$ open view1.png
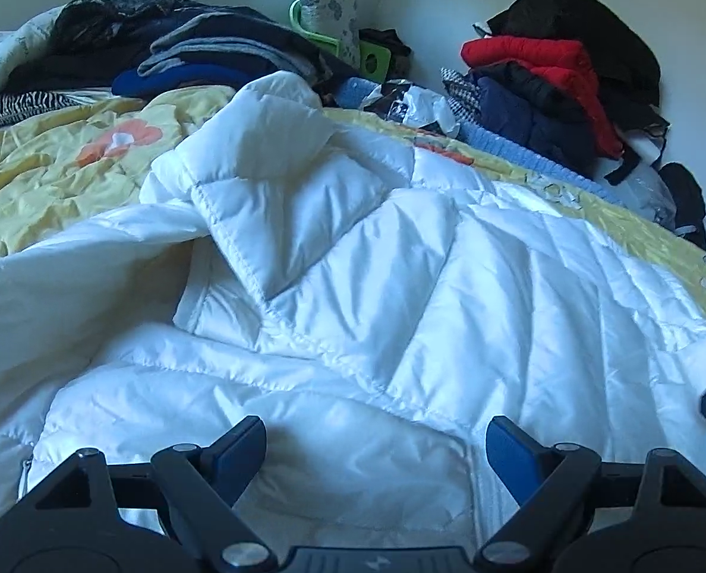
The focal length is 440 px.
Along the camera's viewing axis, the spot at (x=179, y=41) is 0.558 m out.
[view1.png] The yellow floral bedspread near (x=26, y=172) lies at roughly 0.331 m from the camera.
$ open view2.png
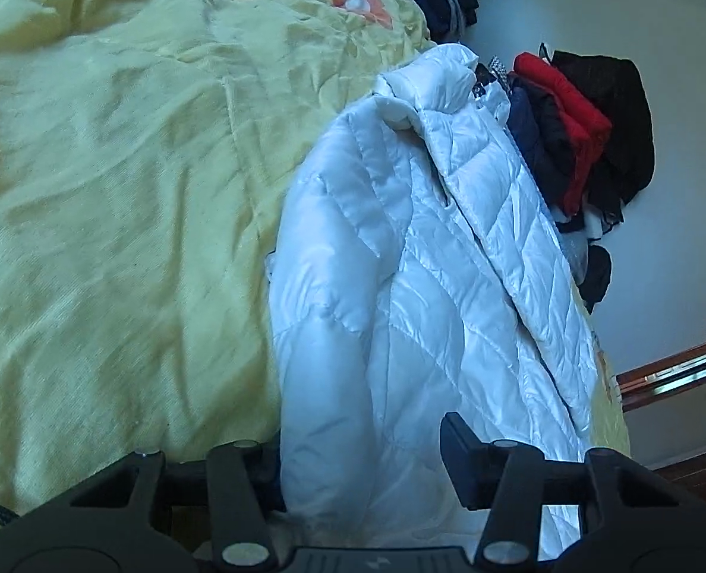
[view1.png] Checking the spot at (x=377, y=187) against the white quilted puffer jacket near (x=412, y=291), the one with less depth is the white quilted puffer jacket near (x=412, y=291).
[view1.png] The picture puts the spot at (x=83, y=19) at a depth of 0.603 m.
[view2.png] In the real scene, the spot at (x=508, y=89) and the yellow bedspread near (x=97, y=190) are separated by 1.811 m, point to point.
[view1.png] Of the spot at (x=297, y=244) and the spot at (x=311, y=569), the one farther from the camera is the spot at (x=297, y=244).
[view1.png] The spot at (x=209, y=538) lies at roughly 0.061 m from the camera.
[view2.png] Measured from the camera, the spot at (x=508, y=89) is 1.601 m away.
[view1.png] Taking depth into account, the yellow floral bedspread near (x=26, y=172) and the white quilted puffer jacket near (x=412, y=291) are 0.382 m apart.
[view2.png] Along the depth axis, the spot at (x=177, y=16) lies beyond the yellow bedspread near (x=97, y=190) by 0.066 m.
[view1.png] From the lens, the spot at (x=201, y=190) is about 0.174 m away.
